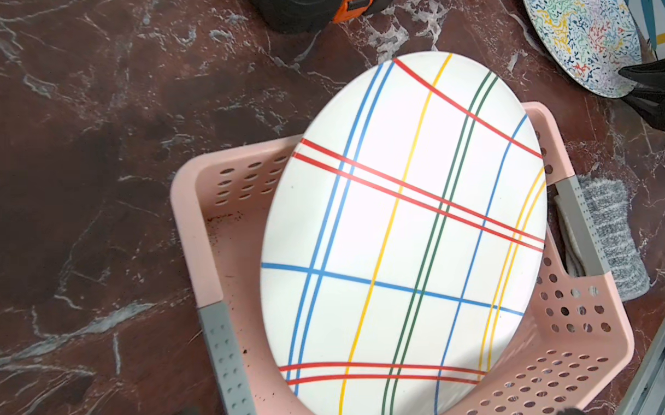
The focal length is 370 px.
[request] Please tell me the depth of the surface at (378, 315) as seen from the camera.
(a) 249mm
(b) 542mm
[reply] (a)
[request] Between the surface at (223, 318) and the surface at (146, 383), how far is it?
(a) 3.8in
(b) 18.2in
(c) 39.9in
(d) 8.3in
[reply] (a)
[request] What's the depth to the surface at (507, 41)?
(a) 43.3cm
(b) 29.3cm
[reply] (a)
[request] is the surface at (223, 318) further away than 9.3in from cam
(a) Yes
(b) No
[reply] (b)
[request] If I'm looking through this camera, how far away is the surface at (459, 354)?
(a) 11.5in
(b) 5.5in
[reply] (a)
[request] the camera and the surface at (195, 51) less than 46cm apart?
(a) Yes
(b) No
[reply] (a)
